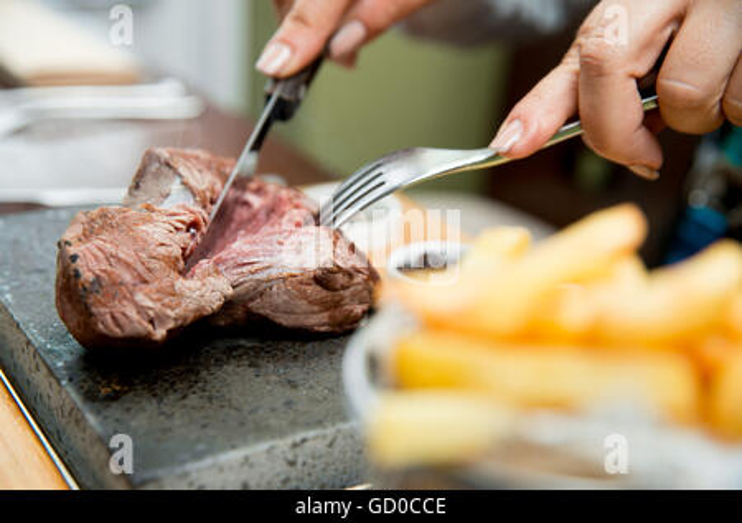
What's the camera depth reading for the knife @ (251, 150)?
1. 0.156 meters 2. 0.086 meters 3. 0.513 meters 4. 0.283 meters
Answer: 3
What's the camera depth reading for the steak @ (221, 274)?
1. 0.059 meters 2. 0.115 meters 3. 0.440 meters 4. 0.225 meters
Answer: 3
What's the camera depth reading for the fork handle @ (553, 141)?
1. 0.108 meters 2. 0.222 meters 3. 0.460 meters 4. 0.052 meters
Answer: 3
What's the camera depth reading for the french fry @ (548, 373)?
1. 0.296 meters 2. 0.542 meters 3. 0.162 meters 4. 0.089 meters
Answer: 1
